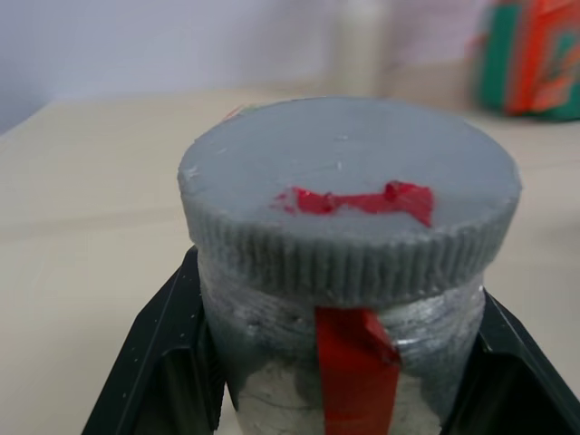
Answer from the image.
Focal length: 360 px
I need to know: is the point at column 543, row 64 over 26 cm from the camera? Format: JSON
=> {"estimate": true}
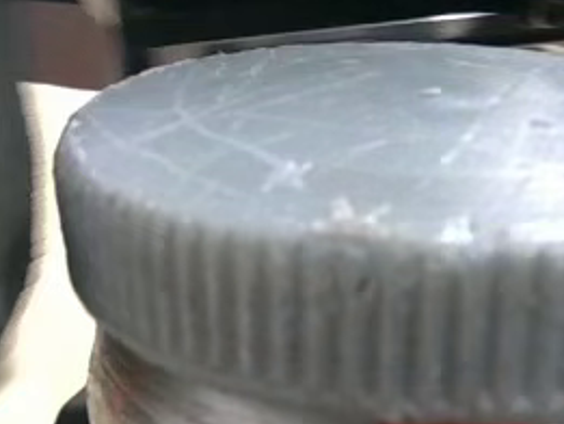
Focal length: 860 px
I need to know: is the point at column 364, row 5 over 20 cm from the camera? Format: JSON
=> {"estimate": false}
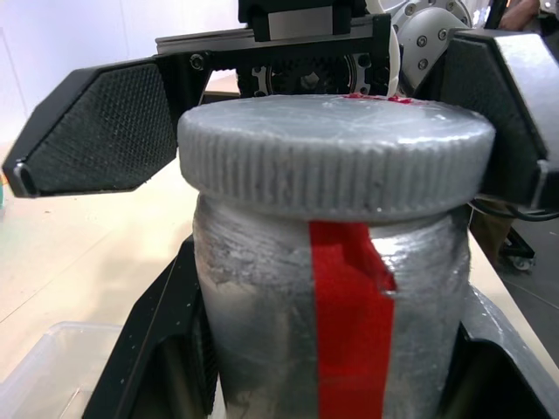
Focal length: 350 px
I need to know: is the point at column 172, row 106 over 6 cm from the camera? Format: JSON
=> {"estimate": true}
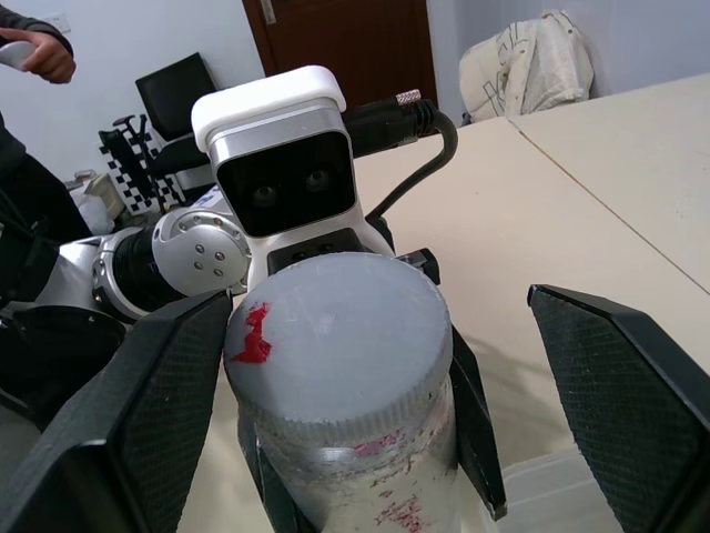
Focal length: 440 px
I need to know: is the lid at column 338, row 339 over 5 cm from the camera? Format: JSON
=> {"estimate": true}
